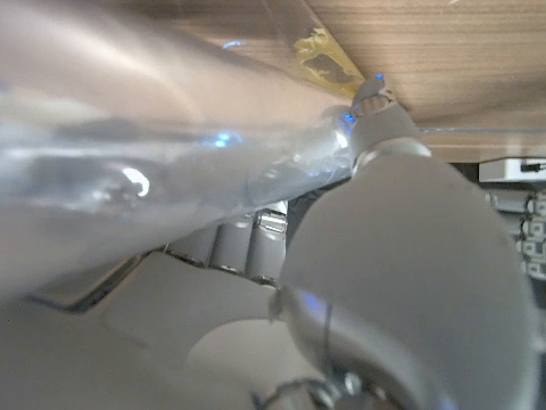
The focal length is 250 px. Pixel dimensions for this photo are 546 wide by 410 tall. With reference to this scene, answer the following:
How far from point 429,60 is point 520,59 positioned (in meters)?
0.076

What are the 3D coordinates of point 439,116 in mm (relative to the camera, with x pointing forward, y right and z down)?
(374, 224, -110)

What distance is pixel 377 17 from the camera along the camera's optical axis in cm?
17.2

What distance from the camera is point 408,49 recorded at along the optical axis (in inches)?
8.22

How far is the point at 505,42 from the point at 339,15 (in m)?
0.139

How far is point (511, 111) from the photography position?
357mm

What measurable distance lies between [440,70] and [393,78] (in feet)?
0.124

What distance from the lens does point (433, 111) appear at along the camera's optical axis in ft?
1.152

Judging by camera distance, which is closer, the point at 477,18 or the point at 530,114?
the point at 477,18

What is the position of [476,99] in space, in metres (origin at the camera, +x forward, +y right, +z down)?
(0.317, 0.229, -0.110)

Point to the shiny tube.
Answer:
[85,195]

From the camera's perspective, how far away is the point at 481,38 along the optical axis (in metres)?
0.203

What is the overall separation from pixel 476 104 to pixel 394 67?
16.5cm

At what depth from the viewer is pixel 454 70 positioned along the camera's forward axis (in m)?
0.248

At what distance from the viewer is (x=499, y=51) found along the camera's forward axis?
22.2cm

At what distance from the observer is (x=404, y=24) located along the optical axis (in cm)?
18.0
